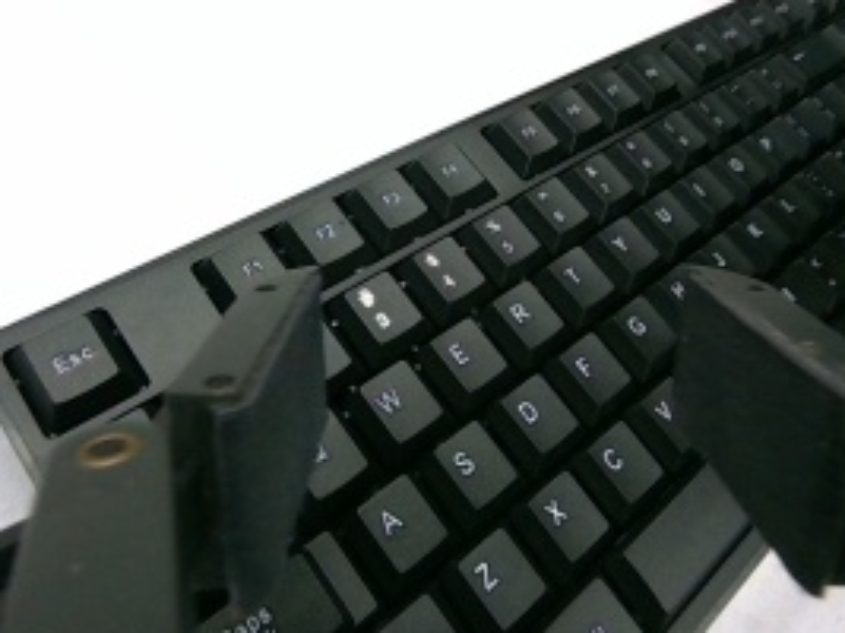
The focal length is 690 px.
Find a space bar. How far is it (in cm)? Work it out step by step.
Location: (666, 561)
Endpoints: (653, 525), (706, 574)
Apparent size = sqrt((706 - 653)^2 + (574 - 525)^2) = 72 px
True size ≈ 1.5 cm
Distance = focal length * true size / apparent size = 690 * 1.5 / 72 = 14.4 cm
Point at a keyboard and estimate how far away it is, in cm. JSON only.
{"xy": [523, 520], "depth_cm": 13.6}
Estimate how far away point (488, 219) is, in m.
0.17
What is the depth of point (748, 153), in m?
0.21
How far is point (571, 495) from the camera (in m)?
0.14
